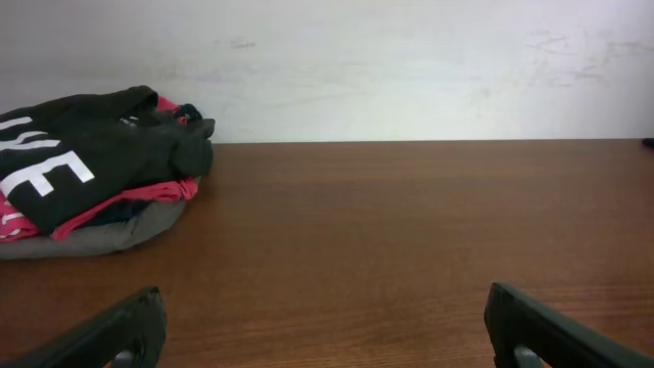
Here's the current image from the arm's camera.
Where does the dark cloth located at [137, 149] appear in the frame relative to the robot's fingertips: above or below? In the frame, the dark cloth located at [137, 149] is above the robot's fingertips.
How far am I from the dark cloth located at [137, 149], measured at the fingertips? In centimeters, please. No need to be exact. 34 centimeters in a straight line.
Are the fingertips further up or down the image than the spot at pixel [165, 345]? The fingertips are further up in the image.
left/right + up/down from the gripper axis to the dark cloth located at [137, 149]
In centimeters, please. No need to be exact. It's 20 centimeters to the left and 5 centimeters down in the gripper's frame.
